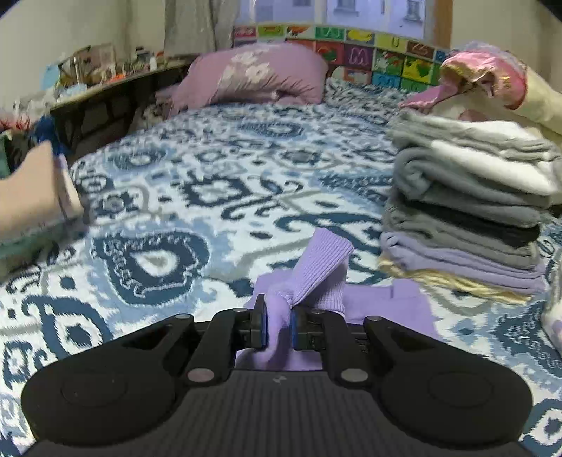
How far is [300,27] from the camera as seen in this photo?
1.102 m

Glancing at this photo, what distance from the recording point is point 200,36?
1196mm

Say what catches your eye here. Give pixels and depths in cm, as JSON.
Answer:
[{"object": "mauve flowered pillow", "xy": [253, 74], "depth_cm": 87.4}]

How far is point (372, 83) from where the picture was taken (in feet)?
4.039

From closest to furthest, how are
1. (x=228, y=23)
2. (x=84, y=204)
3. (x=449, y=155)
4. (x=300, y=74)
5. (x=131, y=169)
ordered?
(x=449, y=155), (x=84, y=204), (x=131, y=169), (x=300, y=74), (x=228, y=23)

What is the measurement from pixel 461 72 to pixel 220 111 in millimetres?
821

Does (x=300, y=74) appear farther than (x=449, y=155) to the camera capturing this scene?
Yes

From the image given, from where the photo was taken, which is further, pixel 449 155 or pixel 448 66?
pixel 448 66

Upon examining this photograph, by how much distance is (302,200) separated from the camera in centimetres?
43.0

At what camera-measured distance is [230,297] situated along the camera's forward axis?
11.13 inches

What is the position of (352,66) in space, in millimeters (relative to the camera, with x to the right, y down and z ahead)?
(415, -956, 1195)

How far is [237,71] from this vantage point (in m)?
0.886

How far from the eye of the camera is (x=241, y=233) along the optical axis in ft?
1.194

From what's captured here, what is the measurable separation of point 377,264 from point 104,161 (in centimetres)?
71.6

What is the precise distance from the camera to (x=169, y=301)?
27.4cm

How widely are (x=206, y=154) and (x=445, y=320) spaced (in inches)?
22.82

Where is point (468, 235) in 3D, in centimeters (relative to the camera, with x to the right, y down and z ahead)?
(23.7, -0.2, 26.3)

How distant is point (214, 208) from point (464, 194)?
1.186ft
